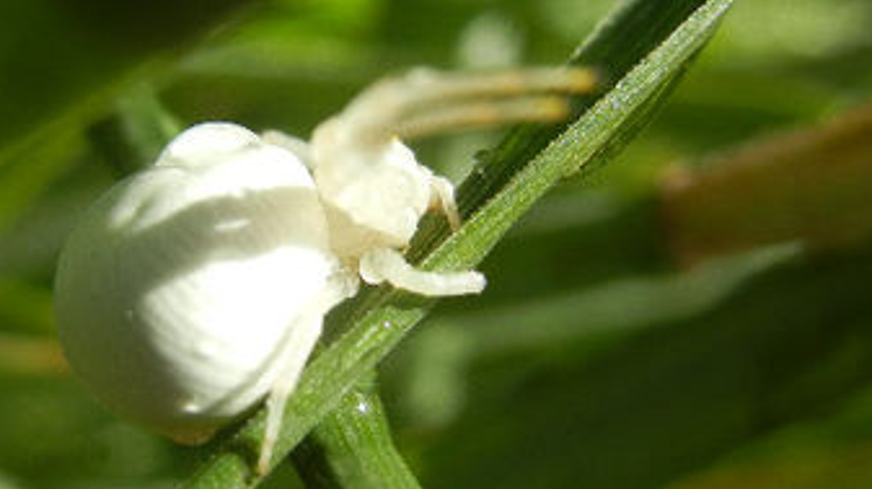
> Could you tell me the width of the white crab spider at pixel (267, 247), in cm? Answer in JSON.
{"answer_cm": 0.5}
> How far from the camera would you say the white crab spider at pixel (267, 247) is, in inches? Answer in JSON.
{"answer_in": 2.1}
